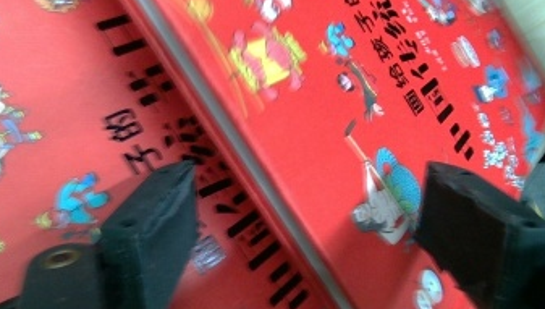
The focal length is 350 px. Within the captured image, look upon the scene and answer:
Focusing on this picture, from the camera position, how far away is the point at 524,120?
221 millimetres

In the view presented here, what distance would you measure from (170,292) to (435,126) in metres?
0.141

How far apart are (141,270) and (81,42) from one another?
7.5 centimetres

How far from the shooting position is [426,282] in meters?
0.112

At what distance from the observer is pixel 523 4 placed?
10.92 inches

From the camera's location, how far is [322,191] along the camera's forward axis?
0.320 ft

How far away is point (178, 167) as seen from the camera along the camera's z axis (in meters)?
0.087

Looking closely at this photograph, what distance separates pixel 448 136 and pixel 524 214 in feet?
0.351

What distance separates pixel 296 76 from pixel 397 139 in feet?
0.178

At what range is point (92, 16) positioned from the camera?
0.109 metres

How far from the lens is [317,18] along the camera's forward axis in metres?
0.136

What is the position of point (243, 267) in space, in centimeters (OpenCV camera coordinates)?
(-0.9, 3.5, 10.9)

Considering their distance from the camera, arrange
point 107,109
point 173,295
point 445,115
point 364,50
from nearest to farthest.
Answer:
point 173,295 → point 107,109 → point 364,50 → point 445,115

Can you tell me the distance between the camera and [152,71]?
11.3 cm

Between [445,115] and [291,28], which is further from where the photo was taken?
[445,115]

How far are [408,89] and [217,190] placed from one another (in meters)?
0.105

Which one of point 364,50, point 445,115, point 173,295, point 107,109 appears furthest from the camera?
point 445,115

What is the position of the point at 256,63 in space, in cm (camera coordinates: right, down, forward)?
(-0.5, -2.6, 10.1)

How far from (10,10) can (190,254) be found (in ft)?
0.275

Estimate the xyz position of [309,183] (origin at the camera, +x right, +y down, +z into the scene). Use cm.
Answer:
(1.0, 0.8, 9.6)

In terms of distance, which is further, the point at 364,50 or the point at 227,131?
the point at 364,50

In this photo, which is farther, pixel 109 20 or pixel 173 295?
pixel 109 20

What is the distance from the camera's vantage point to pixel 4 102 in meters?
0.092
